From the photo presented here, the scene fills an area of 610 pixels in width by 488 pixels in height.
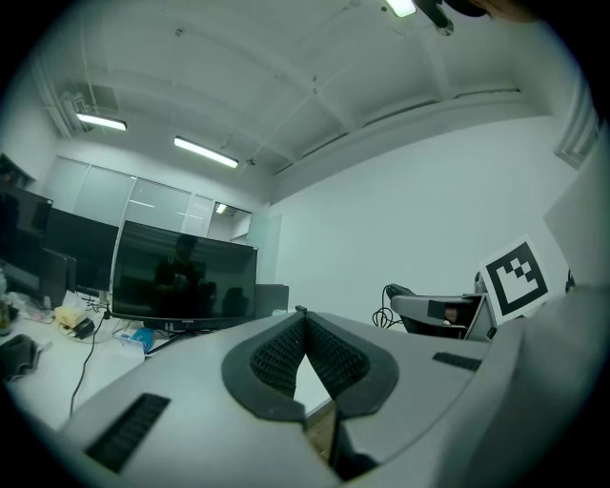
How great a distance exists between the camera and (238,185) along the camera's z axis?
11.436 ft

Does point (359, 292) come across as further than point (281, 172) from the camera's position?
No

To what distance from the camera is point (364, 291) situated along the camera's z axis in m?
1.52

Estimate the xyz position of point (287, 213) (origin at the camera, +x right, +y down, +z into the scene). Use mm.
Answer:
(-369, -610, 2956)

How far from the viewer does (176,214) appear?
2515 mm

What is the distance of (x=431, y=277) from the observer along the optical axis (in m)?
1.08

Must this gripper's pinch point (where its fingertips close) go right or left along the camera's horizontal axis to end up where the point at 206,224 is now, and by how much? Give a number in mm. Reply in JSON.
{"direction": "left", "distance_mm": 2310}

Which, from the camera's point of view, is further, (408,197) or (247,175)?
(247,175)

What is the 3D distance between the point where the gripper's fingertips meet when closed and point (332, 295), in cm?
184.0

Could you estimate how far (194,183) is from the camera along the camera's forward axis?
8.996ft

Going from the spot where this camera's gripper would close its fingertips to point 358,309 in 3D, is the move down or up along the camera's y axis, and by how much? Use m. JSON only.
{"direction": "down", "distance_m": 0.708}

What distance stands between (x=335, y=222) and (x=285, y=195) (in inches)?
76.89

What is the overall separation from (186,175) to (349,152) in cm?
358.4

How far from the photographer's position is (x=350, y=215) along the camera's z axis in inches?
74.29

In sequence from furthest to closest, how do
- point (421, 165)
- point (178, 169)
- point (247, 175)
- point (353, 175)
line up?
point (247, 175) > point (178, 169) > point (353, 175) > point (421, 165)

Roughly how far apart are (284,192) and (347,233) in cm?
239.2

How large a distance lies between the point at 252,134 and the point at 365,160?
93.84 inches

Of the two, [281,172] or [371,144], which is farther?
[281,172]

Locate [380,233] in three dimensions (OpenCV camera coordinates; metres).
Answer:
(0.873, -0.116, 1.544)

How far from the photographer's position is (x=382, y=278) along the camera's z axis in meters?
1.42

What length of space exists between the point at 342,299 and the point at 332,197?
59.59 inches

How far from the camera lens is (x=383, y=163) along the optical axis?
1.68 metres

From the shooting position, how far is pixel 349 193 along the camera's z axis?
197.9 centimetres

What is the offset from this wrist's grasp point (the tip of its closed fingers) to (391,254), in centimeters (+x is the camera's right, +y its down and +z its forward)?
(91.9, 7.5, 130.0)

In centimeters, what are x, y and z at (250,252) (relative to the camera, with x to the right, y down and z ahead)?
(-30.4, 5.0, 76.7)

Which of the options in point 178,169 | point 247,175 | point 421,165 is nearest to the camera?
point 421,165

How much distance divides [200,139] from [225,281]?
393.2 centimetres
